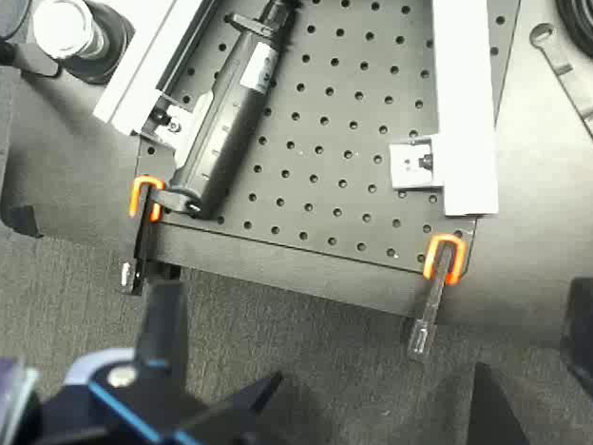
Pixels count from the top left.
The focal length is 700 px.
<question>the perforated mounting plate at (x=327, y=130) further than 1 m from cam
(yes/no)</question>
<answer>No.</answer>
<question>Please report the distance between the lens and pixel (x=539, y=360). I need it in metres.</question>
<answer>1.268 m.</answer>
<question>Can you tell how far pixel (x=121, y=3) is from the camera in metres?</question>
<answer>0.614 m.</answer>
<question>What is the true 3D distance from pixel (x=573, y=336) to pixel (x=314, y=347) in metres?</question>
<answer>1.193 m.</answer>
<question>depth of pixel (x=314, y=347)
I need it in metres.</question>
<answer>1.341 m.</answer>
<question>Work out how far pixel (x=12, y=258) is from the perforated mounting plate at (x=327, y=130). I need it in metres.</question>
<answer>1.097 m.</answer>
